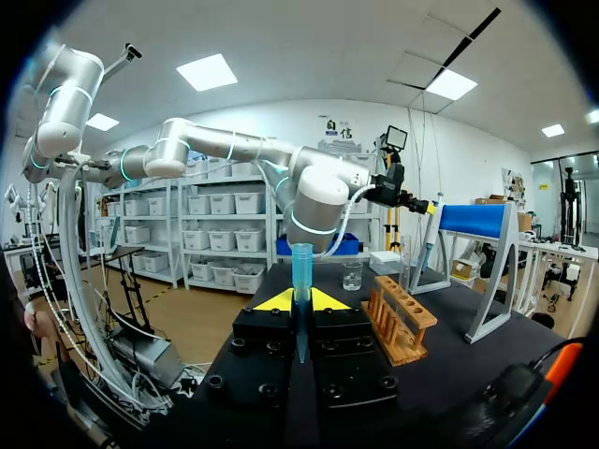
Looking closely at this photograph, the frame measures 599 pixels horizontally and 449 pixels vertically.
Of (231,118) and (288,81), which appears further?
(231,118)

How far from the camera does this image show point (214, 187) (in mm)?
2496

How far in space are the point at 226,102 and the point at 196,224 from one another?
6.133 ft

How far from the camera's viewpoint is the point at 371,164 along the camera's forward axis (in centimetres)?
199.3

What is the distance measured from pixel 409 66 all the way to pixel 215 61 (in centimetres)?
214.0

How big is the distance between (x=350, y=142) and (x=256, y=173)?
1.331 metres

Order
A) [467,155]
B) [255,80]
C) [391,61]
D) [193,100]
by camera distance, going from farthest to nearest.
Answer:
[467,155], [193,100], [255,80], [391,61]

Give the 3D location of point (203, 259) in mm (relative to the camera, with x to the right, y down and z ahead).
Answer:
(-1395, 570, 2466)

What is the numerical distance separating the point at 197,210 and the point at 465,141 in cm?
437.6

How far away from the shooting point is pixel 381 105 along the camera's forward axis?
8.115ft

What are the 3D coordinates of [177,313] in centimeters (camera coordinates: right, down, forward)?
(-126.3, 95.3, 151.0)

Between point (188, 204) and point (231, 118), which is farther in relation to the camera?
point (231, 118)

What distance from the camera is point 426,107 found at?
2318 mm

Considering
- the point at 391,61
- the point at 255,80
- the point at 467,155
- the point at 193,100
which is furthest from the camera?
the point at 467,155

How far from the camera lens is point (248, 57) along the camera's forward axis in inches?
60.18

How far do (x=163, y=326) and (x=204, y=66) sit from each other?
266.5 centimetres

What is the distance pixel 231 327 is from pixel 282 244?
974mm

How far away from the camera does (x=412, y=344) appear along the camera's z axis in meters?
0.262

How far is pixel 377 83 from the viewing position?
1.986 metres

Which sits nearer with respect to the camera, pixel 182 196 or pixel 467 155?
pixel 182 196

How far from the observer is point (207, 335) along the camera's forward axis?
128.3cm

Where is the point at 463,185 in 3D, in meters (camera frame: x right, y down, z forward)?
(2.696, -0.556, 2.479)

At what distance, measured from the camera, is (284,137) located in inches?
99.92
